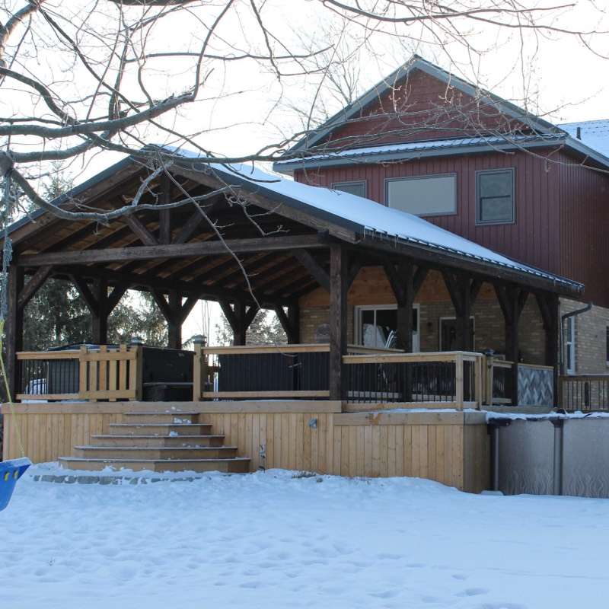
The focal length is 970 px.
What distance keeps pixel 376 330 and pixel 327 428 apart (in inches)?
278

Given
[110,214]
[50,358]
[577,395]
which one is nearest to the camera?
[110,214]

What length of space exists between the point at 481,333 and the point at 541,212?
289 cm

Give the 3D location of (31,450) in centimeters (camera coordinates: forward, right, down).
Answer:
(1630, -457, 244)

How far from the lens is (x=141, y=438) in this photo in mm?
14664

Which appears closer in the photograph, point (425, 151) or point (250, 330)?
point (425, 151)

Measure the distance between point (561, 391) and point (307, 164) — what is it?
732cm

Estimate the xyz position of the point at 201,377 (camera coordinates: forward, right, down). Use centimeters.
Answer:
(1541, -163, 115)

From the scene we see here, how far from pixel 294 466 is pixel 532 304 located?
300 inches

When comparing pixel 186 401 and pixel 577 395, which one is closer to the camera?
pixel 186 401

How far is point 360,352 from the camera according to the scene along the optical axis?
1527 cm

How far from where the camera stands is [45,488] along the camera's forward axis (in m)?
13.1

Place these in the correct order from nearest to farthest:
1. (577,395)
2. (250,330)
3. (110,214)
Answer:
(110,214)
(577,395)
(250,330)

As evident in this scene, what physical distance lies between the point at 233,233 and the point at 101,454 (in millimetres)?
4973

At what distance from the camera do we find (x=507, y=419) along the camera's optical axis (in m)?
13.8

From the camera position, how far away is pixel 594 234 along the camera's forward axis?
73.5 ft

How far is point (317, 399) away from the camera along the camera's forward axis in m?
15.1

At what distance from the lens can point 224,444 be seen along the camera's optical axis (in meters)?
15.0

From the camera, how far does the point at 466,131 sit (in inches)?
303

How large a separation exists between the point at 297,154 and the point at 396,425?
741cm

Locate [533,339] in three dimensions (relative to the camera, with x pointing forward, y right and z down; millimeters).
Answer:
(19688, 4624, 715)

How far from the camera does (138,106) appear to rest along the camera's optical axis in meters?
7.91

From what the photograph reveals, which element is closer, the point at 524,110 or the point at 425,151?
the point at 524,110
